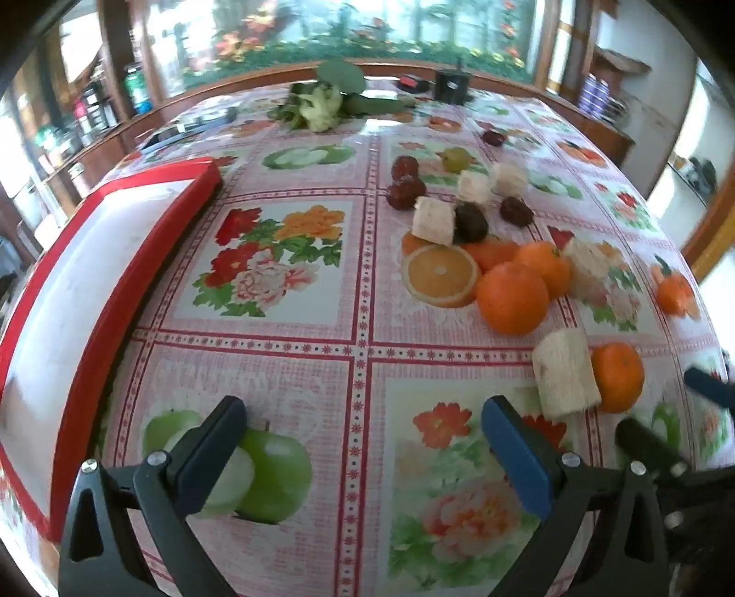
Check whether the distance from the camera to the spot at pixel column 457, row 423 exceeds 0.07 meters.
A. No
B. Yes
B. Yes
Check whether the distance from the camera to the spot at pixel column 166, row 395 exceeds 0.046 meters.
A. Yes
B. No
A. Yes
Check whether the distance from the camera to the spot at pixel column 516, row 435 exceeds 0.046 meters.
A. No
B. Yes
B. Yes
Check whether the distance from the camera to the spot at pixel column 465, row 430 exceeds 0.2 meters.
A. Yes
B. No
B. No
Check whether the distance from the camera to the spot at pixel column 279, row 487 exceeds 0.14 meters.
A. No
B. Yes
A. No
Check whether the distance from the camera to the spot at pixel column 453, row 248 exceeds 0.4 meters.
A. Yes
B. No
B. No
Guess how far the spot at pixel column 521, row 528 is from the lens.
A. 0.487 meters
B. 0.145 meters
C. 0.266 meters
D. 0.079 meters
D. 0.079 meters
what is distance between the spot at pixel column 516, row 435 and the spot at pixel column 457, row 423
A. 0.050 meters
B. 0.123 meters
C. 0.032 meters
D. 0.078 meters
C. 0.032 meters
